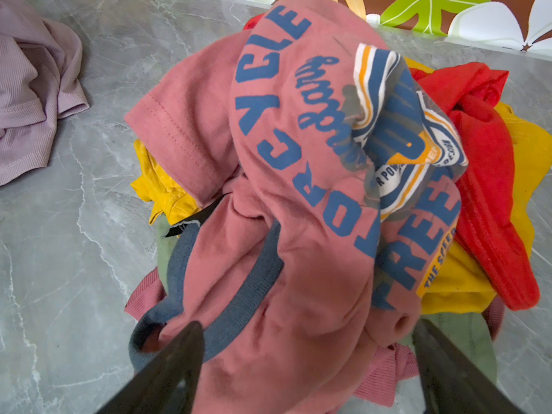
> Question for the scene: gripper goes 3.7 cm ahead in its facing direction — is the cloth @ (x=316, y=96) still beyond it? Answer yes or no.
yes
